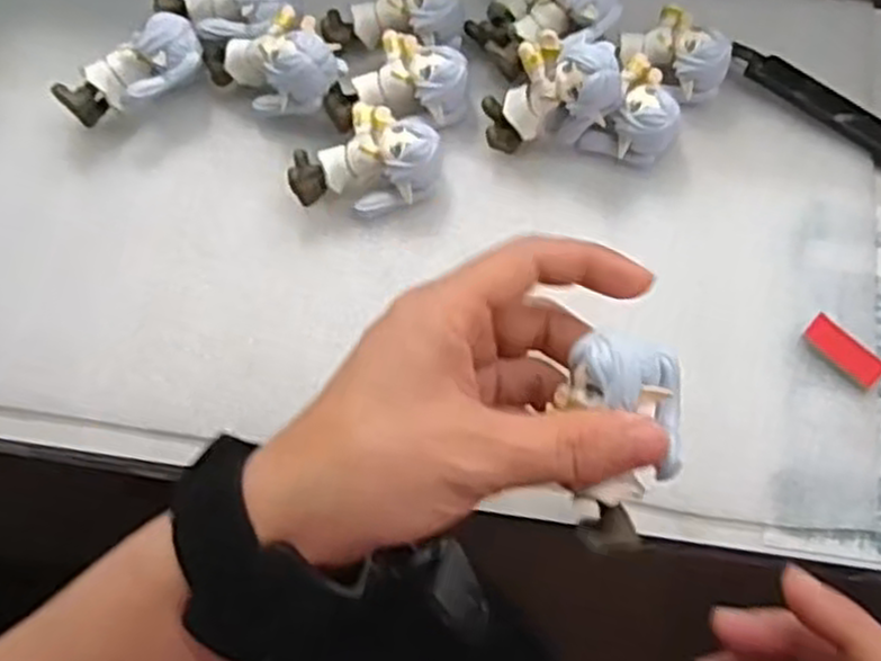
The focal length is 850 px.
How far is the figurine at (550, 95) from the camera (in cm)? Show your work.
Edges: (482, 100), (622, 100)
True size ≈ 6.0 cm
Apparent size = 622 - 482 = 140 px
Depth = focal length · true size / apparent size = 850 · 6.0 / 140 = 36.4 cm
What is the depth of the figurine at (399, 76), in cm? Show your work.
Edges: (326, 96), (468, 96)
True size ≈ 6.3 cm
Apparent size = 468 - 326 = 142 px
Depth = focal length · true size / apparent size = 850 · 6.3 / 142 = 37.7 cm
